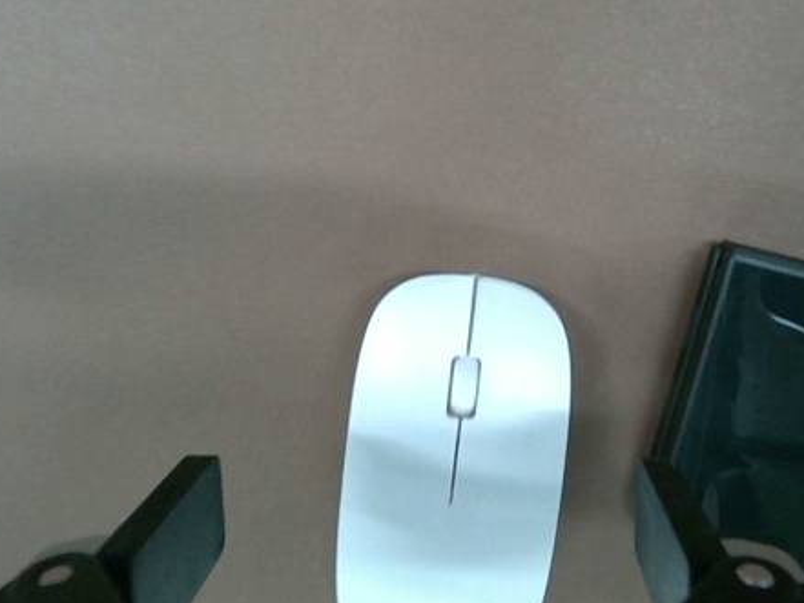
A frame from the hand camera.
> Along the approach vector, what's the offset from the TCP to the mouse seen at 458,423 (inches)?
0.5 inches in the pointing direction.
